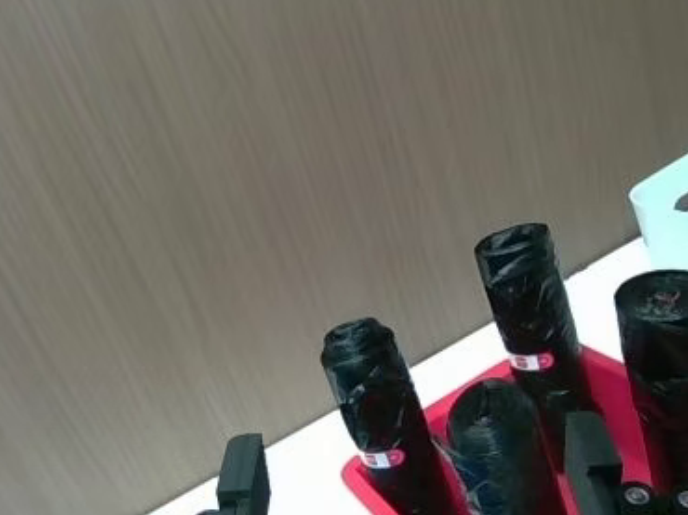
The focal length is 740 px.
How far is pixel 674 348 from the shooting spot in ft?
1.049

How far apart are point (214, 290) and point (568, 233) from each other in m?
0.343

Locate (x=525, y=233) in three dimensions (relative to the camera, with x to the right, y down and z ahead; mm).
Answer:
(110, -15, 437)

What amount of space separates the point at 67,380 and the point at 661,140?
1.916ft

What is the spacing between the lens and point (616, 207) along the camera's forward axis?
715 mm

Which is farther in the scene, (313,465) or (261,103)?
(313,465)

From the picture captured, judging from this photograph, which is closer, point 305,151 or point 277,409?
point 305,151

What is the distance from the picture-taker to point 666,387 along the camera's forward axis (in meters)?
0.332

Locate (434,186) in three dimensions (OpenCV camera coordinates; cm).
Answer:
(7.9, -6.2, 63.0)

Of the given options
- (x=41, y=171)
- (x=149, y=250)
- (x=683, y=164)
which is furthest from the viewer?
(x=683, y=164)

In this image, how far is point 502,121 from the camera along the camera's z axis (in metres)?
0.640

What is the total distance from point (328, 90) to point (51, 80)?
20.0 cm

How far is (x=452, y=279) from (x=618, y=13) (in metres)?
0.294

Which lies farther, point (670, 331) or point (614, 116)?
point (614, 116)

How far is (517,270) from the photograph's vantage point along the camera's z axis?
0.423 meters

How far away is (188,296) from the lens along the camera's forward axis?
0.572 m

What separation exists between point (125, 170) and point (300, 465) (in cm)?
26.7

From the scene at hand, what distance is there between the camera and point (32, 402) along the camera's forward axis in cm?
54.7

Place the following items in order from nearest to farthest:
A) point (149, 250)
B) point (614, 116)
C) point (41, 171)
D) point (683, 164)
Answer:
point (41, 171)
point (149, 250)
point (683, 164)
point (614, 116)

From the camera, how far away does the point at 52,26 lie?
1.610 ft

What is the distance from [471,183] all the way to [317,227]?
5.82 inches

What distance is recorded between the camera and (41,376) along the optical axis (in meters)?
0.545

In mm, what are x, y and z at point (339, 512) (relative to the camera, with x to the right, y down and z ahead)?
(-2, 181, 535)
